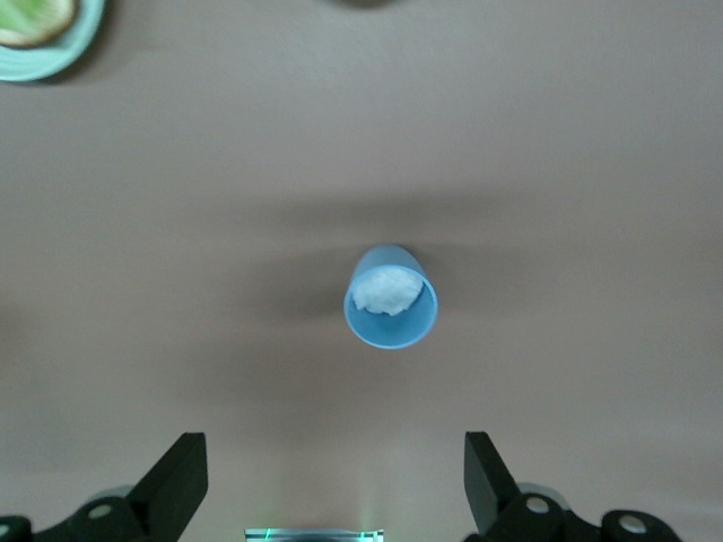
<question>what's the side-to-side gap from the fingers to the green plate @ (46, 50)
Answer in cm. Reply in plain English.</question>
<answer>The left-right offset of the green plate @ (46, 50) with respect to the end effector is 27.2 centimeters left.</answer>
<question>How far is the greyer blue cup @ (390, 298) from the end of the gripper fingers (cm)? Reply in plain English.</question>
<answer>The gap between the jaw tips and the greyer blue cup @ (390, 298) is about 29.0 centimeters.</answer>
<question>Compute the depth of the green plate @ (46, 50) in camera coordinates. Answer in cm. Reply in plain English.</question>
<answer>Seen from the camera, the green plate @ (46, 50) lies at a depth of 38.6 centimeters.</answer>
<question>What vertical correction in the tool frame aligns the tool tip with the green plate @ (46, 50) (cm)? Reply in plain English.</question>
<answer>In the wrist view, the vertical jog that puts the tool tip in line with the green plate @ (46, 50) is 24.2 centimeters up.</answer>
